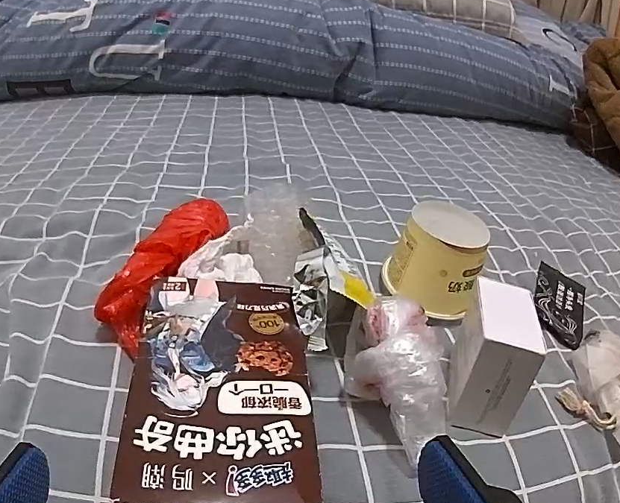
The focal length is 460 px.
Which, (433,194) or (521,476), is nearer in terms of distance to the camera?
(521,476)

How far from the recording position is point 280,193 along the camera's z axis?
39.9 centimetres

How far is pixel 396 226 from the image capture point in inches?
18.29

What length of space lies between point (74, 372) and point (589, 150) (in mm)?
1127

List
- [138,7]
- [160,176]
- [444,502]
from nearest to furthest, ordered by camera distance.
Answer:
1. [444,502]
2. [160,176]
3. [138,7]

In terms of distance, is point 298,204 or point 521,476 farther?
point 298,204

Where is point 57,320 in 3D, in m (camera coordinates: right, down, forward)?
(-0.174, 0.044, 0.282)

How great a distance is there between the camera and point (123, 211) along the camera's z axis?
42.3cm

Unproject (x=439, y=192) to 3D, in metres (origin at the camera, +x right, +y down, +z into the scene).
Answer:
(0.165, -0.078, 0.568)

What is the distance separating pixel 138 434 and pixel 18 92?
0.913 metres

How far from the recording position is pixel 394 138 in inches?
30.00

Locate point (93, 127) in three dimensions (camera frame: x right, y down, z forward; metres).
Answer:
(-0.336, -0.211, 0.664)

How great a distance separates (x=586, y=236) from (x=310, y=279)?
0.461 metres

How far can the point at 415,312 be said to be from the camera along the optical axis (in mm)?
265

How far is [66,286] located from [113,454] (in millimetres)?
158

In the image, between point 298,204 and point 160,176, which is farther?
point 160,176

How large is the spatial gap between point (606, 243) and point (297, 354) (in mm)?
512

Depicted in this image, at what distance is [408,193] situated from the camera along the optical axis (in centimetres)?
55.0

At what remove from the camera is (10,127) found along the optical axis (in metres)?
0.667

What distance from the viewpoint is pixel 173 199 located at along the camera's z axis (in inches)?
17.92

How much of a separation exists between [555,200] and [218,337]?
589mm

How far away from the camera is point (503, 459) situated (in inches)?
9.46

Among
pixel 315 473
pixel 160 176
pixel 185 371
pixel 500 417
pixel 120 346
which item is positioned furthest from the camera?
pixel 160 176
